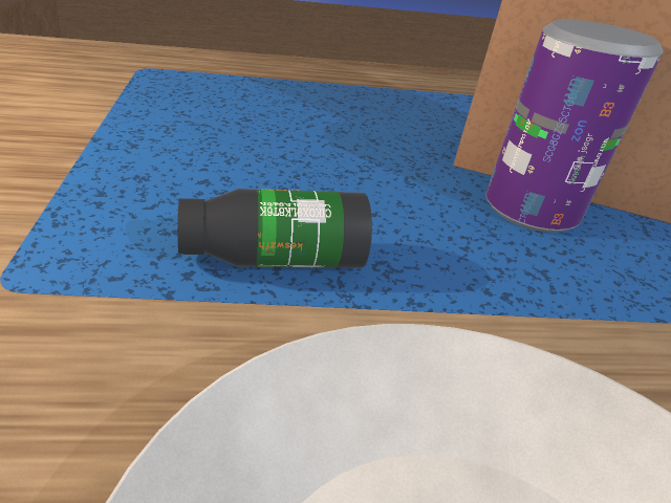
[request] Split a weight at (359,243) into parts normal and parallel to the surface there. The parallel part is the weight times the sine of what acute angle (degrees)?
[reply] 76 degrees
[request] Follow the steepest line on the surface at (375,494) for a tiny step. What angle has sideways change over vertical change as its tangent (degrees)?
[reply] 90 degrees
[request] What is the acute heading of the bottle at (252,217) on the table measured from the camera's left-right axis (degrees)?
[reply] 9 degrees
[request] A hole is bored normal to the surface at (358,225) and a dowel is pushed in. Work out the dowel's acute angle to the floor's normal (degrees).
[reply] 50 degrees
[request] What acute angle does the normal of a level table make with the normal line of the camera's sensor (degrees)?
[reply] 55 degrees
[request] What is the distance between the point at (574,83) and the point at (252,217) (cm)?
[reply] 20.0 centimetres
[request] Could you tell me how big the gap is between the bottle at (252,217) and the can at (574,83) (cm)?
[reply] 11.5 centimetres
